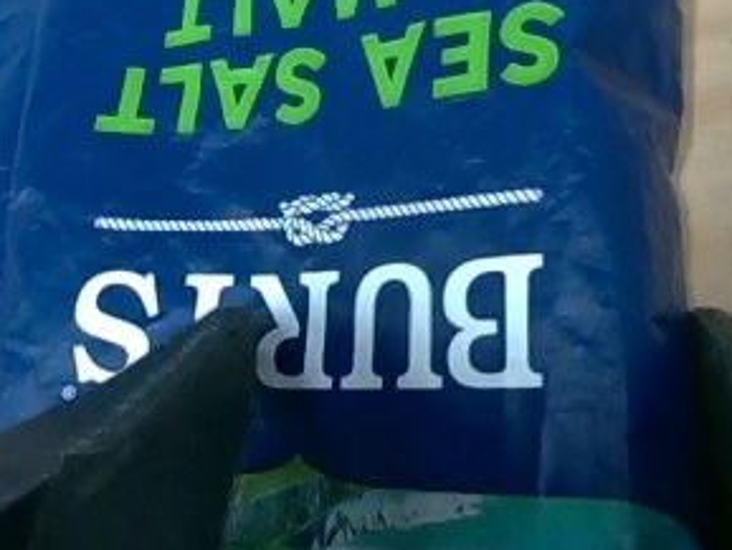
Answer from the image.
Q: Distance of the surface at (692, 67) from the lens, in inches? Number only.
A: 6.7
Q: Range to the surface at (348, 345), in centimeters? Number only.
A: 13.8
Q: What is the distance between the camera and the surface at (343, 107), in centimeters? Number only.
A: 15.0
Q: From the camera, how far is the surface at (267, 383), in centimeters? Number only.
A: 14.2
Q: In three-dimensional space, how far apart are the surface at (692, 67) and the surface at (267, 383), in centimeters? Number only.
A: 9.3
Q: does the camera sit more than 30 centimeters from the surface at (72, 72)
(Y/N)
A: N
